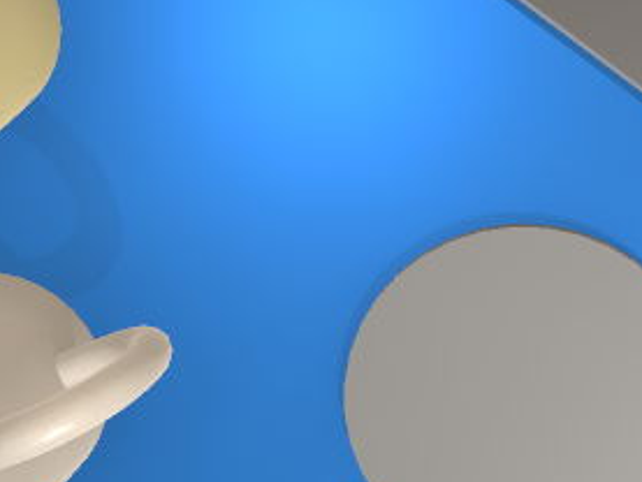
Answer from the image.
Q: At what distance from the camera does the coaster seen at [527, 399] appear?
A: approximately 363 mm
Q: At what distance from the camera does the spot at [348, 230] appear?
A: approximately 365 mm
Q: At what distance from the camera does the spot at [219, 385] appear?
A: approximately 380 mm
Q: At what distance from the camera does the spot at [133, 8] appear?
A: approximately 361 mm
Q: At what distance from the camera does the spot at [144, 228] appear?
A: approximately 374 mm
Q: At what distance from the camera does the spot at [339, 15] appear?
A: approximately 353 mm
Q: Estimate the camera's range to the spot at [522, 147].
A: approximately 353 mm
